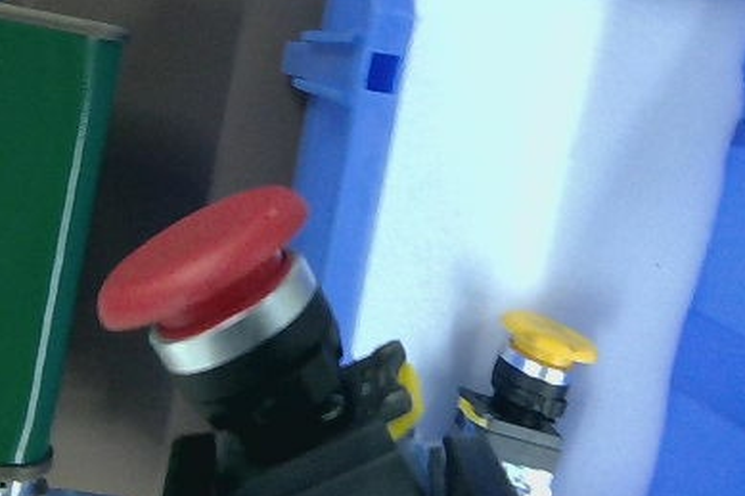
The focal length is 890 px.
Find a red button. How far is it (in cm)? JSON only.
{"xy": [215, 263], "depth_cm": 14.9}
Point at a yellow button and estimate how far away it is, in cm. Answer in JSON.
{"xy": [542, 339], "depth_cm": 33.7}
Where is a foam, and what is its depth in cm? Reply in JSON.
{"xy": [569, 104], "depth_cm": 35.6}
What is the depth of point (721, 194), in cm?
37.0
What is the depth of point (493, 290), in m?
0.36
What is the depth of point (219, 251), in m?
0.15
